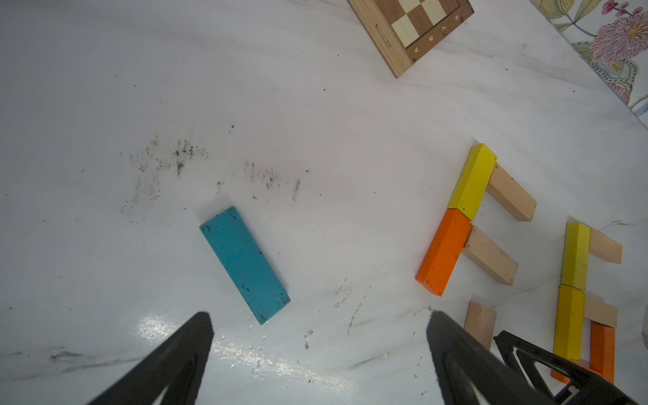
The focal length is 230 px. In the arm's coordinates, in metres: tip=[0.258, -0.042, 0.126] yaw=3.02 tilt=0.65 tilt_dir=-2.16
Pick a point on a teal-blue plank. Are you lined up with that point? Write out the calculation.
Teal-blue plank: pixel (226, 232)
Spot straight below the gripper: (279, 270)
Gap right in the image ≈ -0.044 m
Gap up in the image ≈ 0.033 m
Image right, in the arm's axes = (cos(yaw), sin(yaw)) = (cos(3.02), sin(3.02)) = (-0.993, 0.121)
Image up, in the arm's axes = (-sin(yaw), cos(yaw)) = (-0.121, -0.993)
Move = gap right × image right + gap up × image up = -0.044 × (-0.993, 0.121) + 0.033 × (-0.121, -0.993) = (0.040, -0.038) m
Target = tip + move = (0.258, -0.042) + (0.040, -0.038) = (0.298, -0.080) m
Distance to move = √(0.040² + (-0.038)²) = 0.055 m
Lined up (within 0.02 m)? 0.055 ≥ 0.02, so no
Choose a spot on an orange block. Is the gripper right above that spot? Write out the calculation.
Orange block: pixel (455, 226)
Spot straight below the gripper: (279, 270)
Gap right in the image ≈ 0.195 m
Gap up in the image ≈ 0.035 m
Image right, in the arm's axes = (cos(yaw), sin(yaw)) = (cos(3.02), sin(3.02)) = (-0.993, 0.121)
Image up, in the arm's axes = (-sin(yaw), cos(yaw)) = (-0.121, -0.993)
Move = gap right × image right + gap up × image up = 0.195 × (-0.993, 0.121) + 0.035 × (-0.121, -0.993) = (-0.198, -0.011) m
Target = tip + move = (0.258, -0.042) + (-0.198, -0.011) = (0.060, -0.053) m
Distance to move = √((-0.198)² + (-0.011)²) = 0.198 m
Lined up (within 0.02 m)? 0.198 ≥ 0.02, so no
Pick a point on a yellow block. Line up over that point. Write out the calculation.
Yellow block: pixel (469, 193)
Spot straight below the gripper: (279, 270)
Gap right in the image ≈ 0.217 m
Gap up in the image ≈ 0.072 m
Image right, in the arm's axes = (cos(yaw), sin(yaw)) = (cos(3.02), sin(3.02)) = (-0.993, 0.121)
Image up, in the arm's axes = (-sin(yaw), cos(yaw)) = (-0.121, -0.993)
Move = gap right × image right + gap up × image up = 0.217 × (-0.993, 0.121) + 0.072 × (-0.121, -0.993) = (-0.224, -0.045) m
Target = tip + move = (0.258, -0.042) + (-0.224, -0.045) = (0.034, -0.087) m
Distance to move = √((-0.224)² + (-0.045)²) = 0.228 m
Already lined up (within 0.02 m)? 0.228 ≥ 0.02, so no
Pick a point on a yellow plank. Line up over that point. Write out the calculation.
Yellow plank: pixel (577, 237)
Spot straight below the gripper: (279, 270)
Gap right in the image ≈ 0.430 m
Gap up in the image ≈ 0.019 m
Image right, in the arm's axes = (cos(yaw), sin(yaw)) = (cos(3.02), sin(3.02)) = (-0.993, 0.121)
Image up, in the arm's axes = (-sin(yaw), cos(yaw)) = (-0.121, -0.993)
Move = gap right × image right + gap up × image up = 0.430 × (-0.993, 0.121) + 0.019 × (-0.121, -0.993) = (-0.429, 0.033) m
Target = tip + move = (0.258, -0.042) + (-0.429, 0.033) = (-0.171, -0.009) m
Distance to move = √((-0.429)² + 0.033²) = 0.430 m
Already lined up (within 0.02 m)? 0.430 ≥ 0.02, so no
